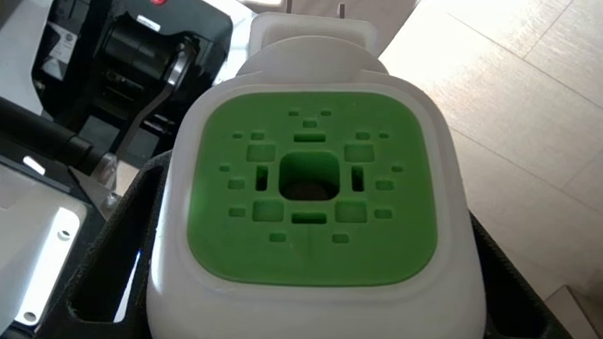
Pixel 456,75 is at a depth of 1110 mm.
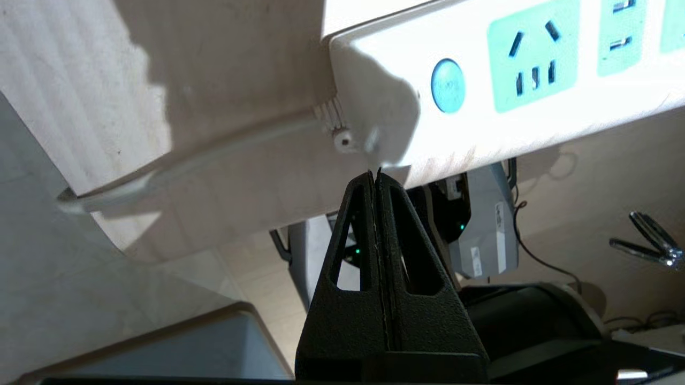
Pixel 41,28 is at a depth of 121 mm.
